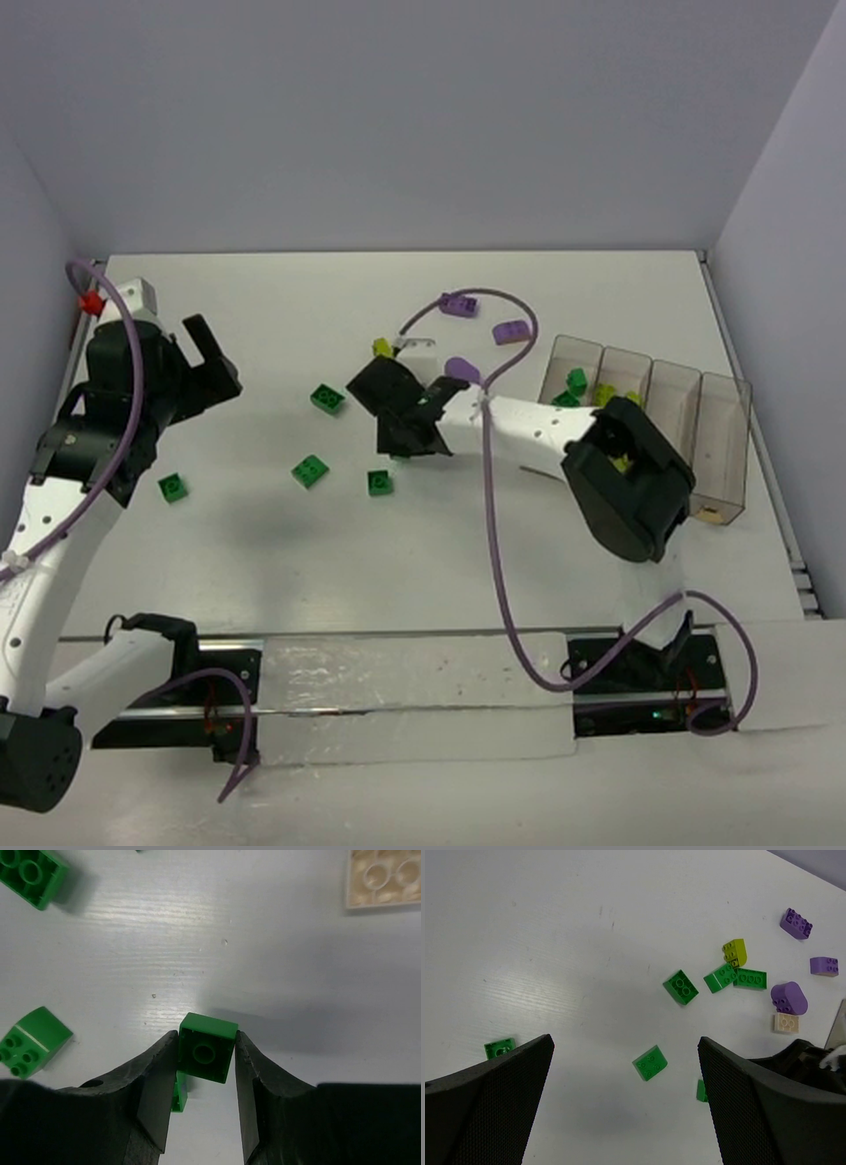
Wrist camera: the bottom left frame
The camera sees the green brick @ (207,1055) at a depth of 14.6 centimeters.
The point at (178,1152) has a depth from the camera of 21.9 centimeters.
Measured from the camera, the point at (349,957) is 16.6 centimeters away.
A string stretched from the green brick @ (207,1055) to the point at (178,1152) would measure 12.5 centimeters.
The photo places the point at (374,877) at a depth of 13.5 centimeters.
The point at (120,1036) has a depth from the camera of 19.6 centimeters.
